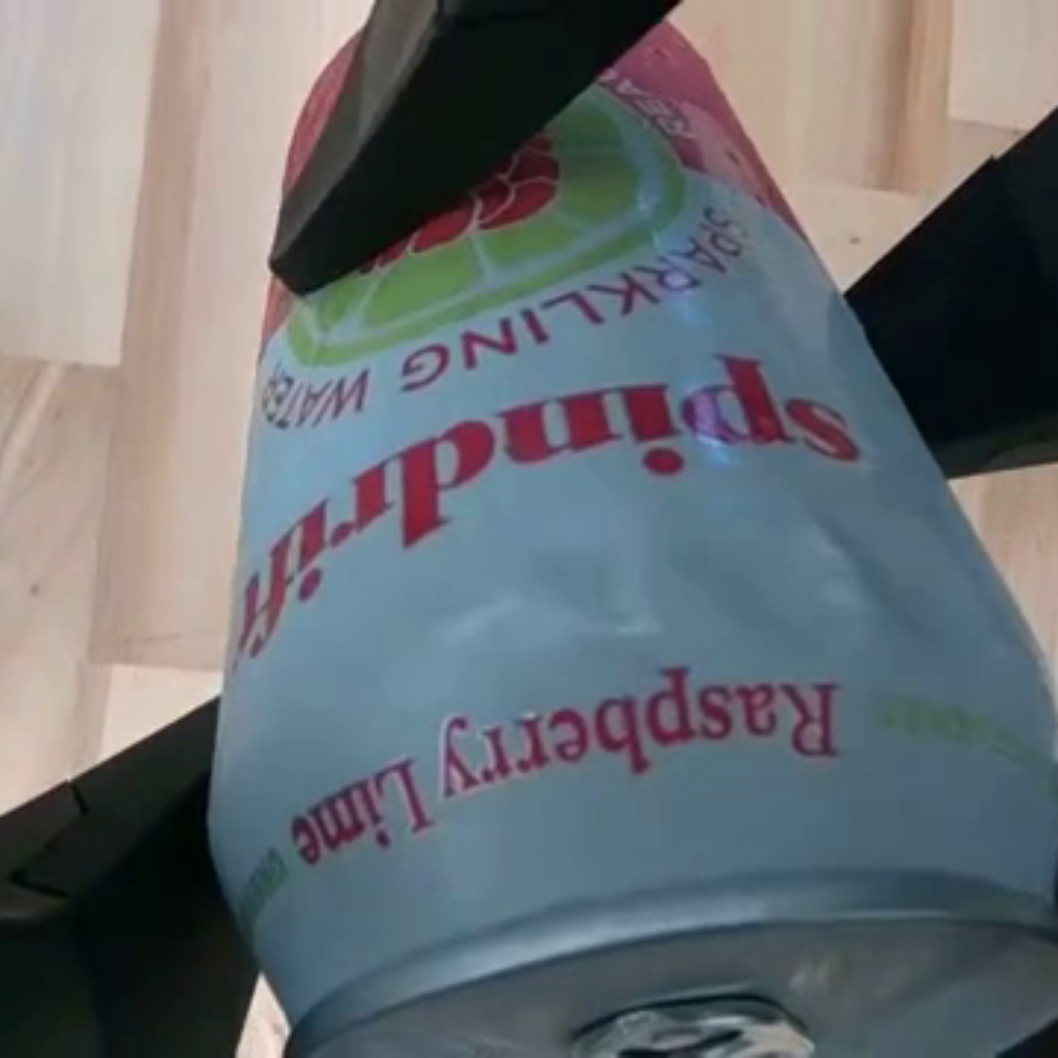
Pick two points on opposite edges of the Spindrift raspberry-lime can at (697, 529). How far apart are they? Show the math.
Actual size: about 6.1 cm
Opposite edges: (239, 529), (971, 529)
Size in the image = 971 - 239 = 732 px
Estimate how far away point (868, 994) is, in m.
0.063
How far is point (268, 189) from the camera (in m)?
0.262
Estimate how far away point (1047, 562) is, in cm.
28.9
